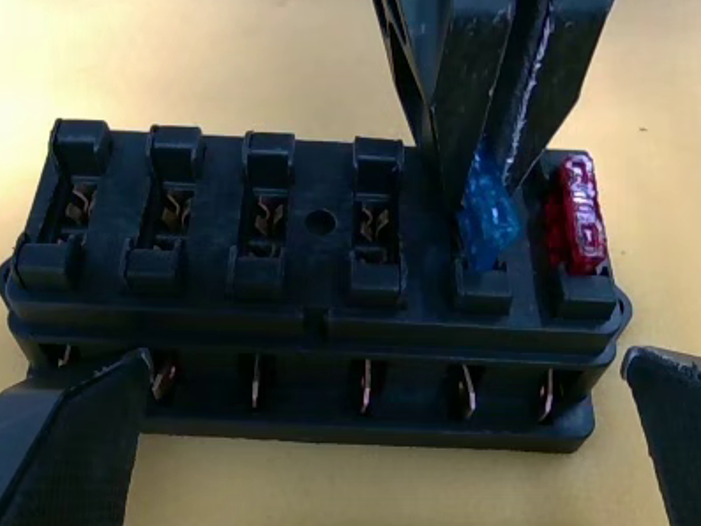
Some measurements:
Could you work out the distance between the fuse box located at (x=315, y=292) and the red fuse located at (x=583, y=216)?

Approximately 1.6 in

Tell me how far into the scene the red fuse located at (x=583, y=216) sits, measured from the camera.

Approximately 4.2 in

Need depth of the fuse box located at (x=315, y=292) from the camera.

Approximately 4.0 in

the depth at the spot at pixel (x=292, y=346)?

Approximately 4.1 in

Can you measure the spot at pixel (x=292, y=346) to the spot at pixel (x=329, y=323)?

Approximately 0.3 in

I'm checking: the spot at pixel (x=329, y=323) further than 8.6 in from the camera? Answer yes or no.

No

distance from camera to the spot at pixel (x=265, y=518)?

Approximately 4.3 in

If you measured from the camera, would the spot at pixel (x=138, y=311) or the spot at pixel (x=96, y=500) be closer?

The spot at pixel (x=96, y=500)

